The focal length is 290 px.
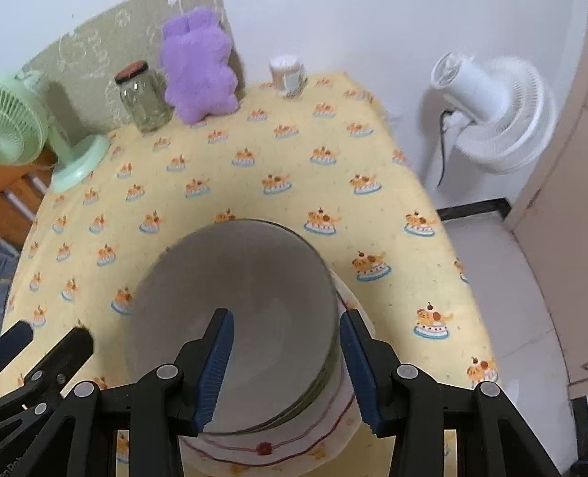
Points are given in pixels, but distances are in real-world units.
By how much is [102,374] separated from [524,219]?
56.30 inches

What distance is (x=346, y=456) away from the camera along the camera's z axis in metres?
0.19

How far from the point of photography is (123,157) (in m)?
0.47

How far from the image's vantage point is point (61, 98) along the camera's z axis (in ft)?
1.45

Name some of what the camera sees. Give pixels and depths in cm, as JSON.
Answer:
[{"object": "white floor fan", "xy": [498, 112], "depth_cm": 43.0}, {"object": "white plate", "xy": [279, 452], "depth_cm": 16.3}, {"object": "yellow tablecloth", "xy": [288, 186], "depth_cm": 36.5}]

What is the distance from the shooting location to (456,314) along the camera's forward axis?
0.811 ft

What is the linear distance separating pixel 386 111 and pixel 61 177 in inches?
30.66

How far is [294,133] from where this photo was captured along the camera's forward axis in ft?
1.40

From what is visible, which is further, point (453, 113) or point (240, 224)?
point (453, 113)

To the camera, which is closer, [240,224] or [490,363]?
[240,224]

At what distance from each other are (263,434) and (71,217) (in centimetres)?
47.8

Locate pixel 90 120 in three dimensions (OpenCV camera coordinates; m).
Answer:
(-0.483, -0.287, 0.519)

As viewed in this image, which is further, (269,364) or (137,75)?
(137,75)

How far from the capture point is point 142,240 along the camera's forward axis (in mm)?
348

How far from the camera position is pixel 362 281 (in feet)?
0.93

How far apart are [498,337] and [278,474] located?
108.0 centimetres

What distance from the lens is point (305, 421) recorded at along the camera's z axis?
175 millimetres

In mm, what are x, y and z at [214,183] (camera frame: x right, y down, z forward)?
(-110, -77, 387)
